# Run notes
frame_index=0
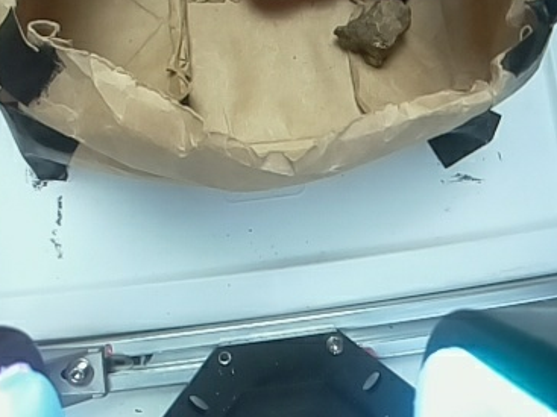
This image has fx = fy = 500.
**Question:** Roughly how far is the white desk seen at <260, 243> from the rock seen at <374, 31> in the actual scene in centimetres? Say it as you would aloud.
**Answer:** Thirteen centimetres.

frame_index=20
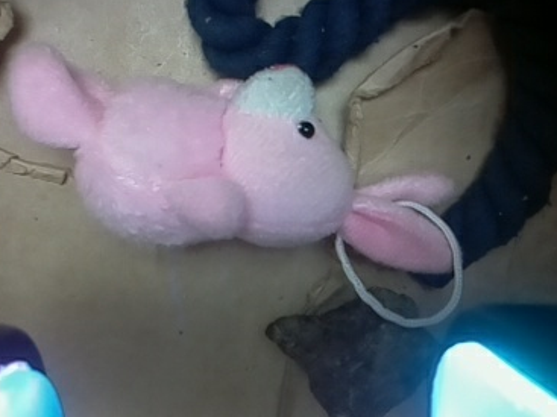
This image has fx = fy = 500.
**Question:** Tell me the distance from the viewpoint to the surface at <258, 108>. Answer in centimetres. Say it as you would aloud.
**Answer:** Eleven centimetres.

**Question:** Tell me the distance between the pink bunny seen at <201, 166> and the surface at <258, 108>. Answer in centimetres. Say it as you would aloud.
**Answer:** Two centimetres.

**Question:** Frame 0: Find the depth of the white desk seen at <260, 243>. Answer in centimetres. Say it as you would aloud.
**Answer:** Twenty-nine centimetres.

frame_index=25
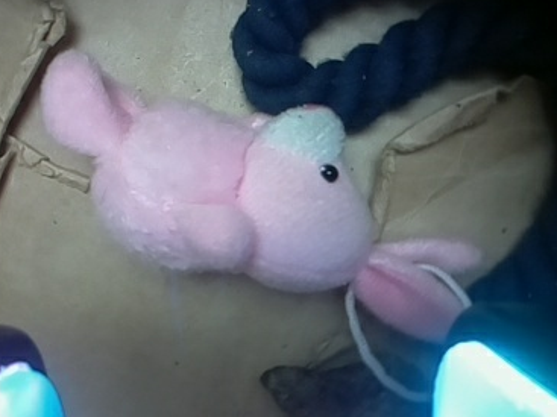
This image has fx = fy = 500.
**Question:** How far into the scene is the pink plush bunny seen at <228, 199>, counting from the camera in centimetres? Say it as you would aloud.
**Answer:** Ten centimetres.

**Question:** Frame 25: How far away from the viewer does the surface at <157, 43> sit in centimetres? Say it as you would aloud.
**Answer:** Thirteen centimetres.

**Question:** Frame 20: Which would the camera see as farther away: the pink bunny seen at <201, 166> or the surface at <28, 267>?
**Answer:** The surface at <28, 267>.

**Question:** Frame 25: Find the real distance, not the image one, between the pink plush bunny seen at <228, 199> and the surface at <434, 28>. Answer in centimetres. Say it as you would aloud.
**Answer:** Six centimetres.

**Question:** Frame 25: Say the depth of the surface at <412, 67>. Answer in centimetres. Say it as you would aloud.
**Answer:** Twelve centimetres.

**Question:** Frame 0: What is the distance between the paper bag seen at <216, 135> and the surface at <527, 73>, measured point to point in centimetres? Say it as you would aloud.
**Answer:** Eleven centimetres.

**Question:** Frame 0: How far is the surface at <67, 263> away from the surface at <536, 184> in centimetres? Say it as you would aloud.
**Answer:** Twenty-seven centimetres.

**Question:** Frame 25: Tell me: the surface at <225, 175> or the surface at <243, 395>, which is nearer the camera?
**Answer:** The surface at <225, 175>.

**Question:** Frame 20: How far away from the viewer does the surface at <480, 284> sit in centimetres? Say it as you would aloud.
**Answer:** Fourteen centimetres.

